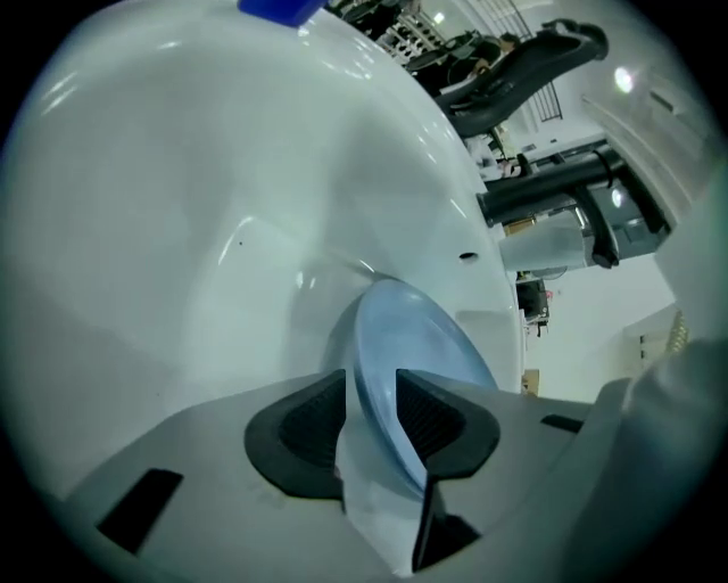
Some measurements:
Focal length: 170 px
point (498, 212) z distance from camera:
16.0cm
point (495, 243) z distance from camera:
20.6cm
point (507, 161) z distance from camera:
39.2cm
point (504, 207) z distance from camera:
15.4cm
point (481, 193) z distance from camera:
18.1cm
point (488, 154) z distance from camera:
40.1cm
